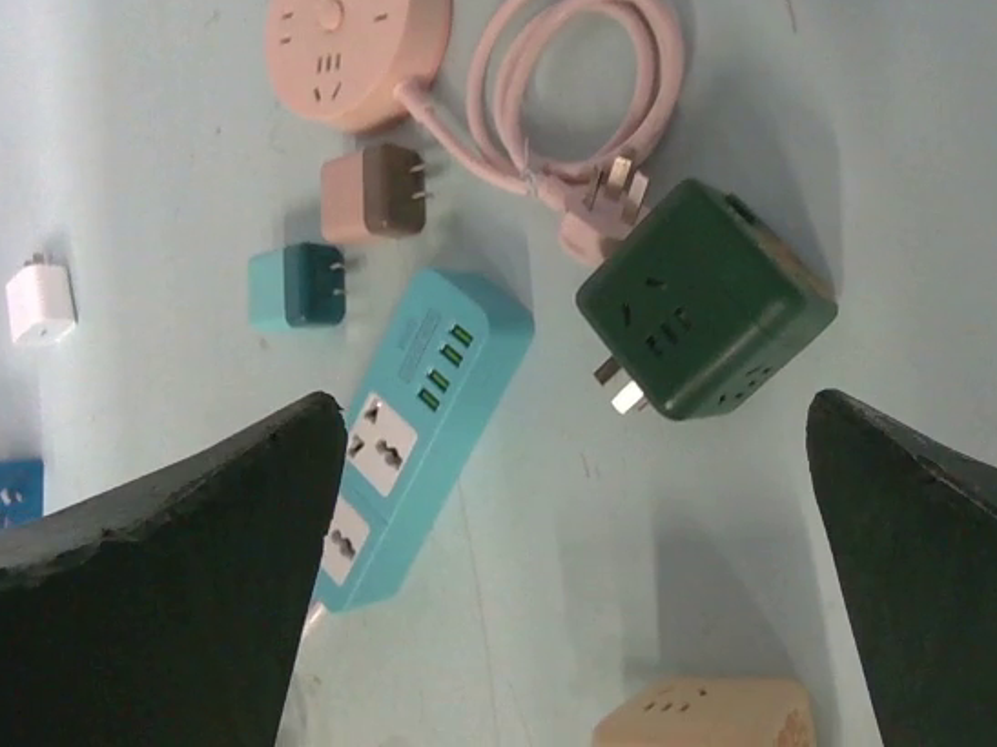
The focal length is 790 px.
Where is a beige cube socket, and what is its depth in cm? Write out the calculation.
Position in the image: (372, 181)
Opposite edges: (322, 200), (423, 187)
Span in the image = sqrt((423 - 322)**2 + (200 - 187)**2) = 102 px
Real span ~ 5.0 cm
Depth = focal length * real span / span in the image = 790 * 5.0 / 102 = 38.7 cm
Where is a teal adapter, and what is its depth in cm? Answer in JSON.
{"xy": [458, 336], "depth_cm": 32.0}
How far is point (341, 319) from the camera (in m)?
0.396
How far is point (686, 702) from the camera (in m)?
0.261
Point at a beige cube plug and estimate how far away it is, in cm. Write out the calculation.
Position in the image: (695, 711)
Opposite edges: (613, 712), (810, 712)
Span in the image = 810 - 613 = 197 px
Real span ~ 6.5 cm
Depth = focal length * real span / span in the image = 790 * 6.5 / 197 = 26.1 cm
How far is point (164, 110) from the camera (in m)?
0.495
